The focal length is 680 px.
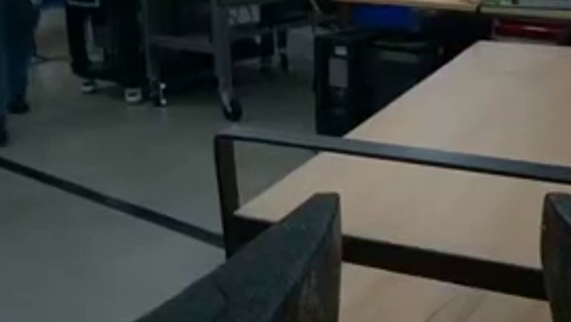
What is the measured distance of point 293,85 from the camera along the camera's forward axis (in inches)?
180.70

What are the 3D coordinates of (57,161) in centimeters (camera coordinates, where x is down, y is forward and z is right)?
(-0.9, 345.3, -106.4)

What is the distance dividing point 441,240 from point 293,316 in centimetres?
16.8

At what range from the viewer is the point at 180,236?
2.627 meters

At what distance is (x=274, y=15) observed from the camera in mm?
4204

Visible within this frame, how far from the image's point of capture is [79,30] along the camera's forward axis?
15.272 feet

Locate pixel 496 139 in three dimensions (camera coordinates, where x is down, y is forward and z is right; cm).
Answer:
(-1.0, 33.0, 10.5)

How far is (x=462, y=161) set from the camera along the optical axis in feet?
0.878

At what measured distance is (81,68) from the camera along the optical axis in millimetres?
4775

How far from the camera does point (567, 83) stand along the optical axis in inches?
16.85

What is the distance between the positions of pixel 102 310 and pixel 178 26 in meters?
2.425

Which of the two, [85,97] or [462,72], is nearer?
[462,72]

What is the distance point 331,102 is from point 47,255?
5.249 ft

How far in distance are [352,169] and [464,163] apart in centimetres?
5.1

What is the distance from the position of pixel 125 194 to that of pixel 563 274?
9.957 feet

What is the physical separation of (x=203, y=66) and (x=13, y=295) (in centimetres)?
255.6

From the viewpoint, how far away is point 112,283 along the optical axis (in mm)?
2350

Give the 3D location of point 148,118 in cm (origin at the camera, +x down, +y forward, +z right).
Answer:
(-24.9, 405.5, -76.3)

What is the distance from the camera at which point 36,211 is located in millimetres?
2935
